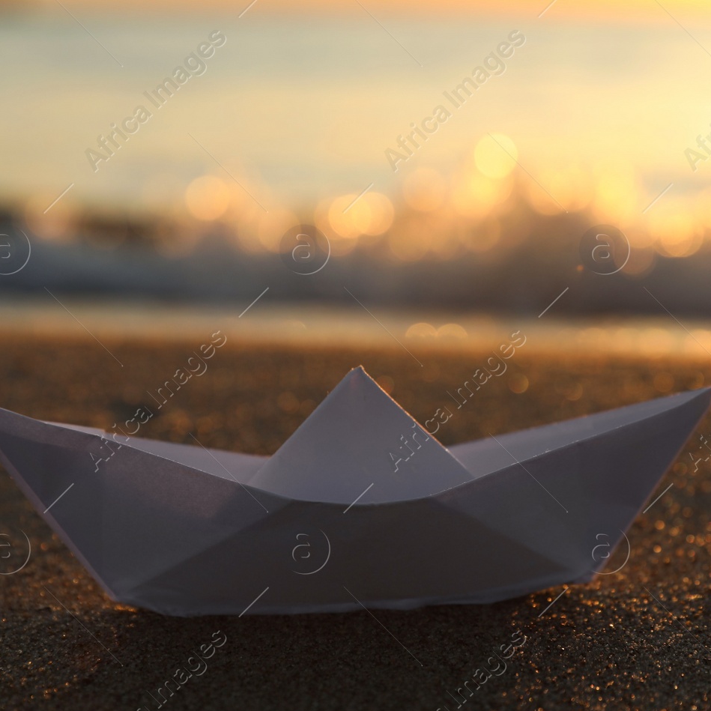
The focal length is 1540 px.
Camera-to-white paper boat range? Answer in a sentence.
The distance between the camera and the white paper boat comes out to 40.3 centimetres.

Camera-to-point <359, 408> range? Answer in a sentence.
The distance between the camera and point <359, 408> comes out to 42.4 centimetres.

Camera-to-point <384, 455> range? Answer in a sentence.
The distance between the camera and point <384, 455> comes out to 41.8 centimetres.

